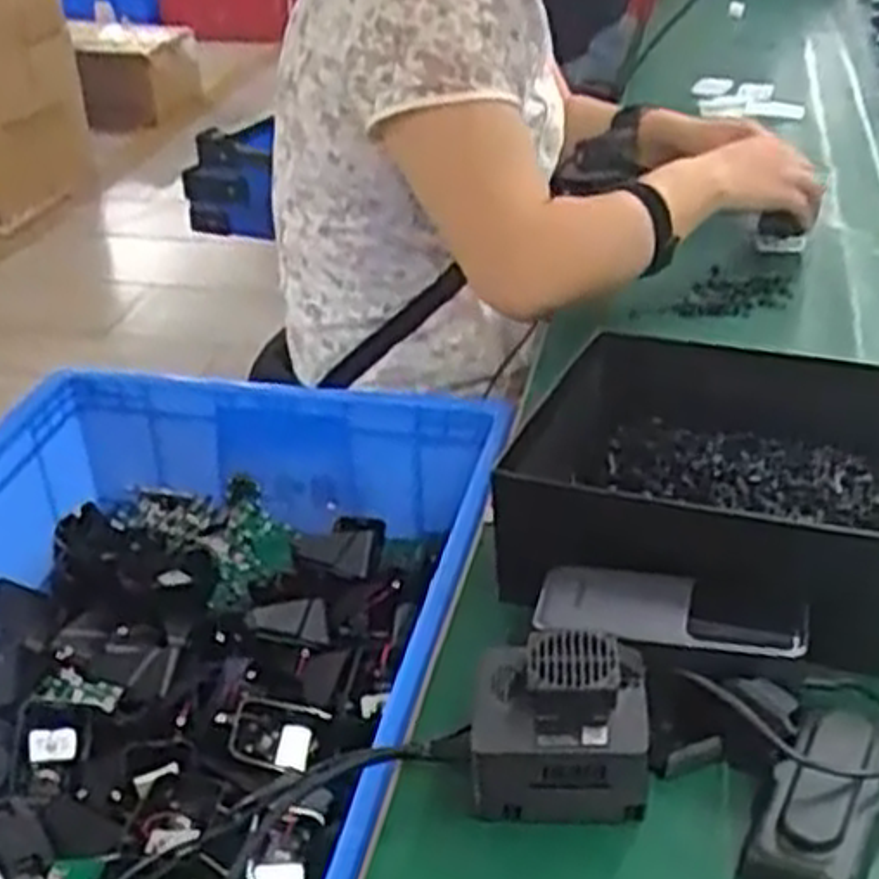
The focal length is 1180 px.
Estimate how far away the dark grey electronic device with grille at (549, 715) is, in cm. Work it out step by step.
Edge pixels: (558, 630), (558, 823)
True size: about 8.8 cm
Size in the image = 823 - 630 = 193 px
Distance = focal length * true size / size in the image = 1180 * 8.8 / 193 = 53.8 cm
